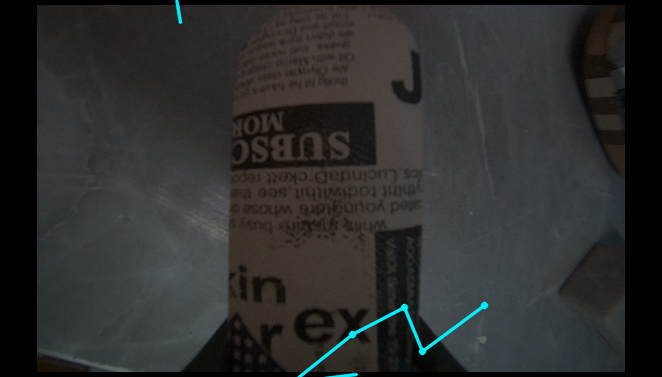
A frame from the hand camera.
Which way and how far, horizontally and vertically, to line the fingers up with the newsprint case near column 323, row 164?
1 millimeter to the left, then 67 millimeters up
